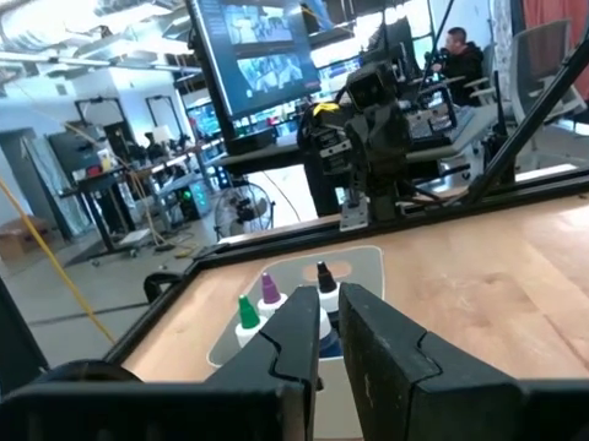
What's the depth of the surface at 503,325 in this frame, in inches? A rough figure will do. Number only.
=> 15
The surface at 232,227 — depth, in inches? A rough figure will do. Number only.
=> 132
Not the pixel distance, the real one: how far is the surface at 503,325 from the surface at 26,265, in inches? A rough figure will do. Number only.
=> 222
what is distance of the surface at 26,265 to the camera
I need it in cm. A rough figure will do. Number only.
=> 478
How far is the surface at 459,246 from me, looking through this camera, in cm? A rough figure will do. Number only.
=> 57
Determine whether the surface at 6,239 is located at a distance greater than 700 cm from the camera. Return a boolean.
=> False
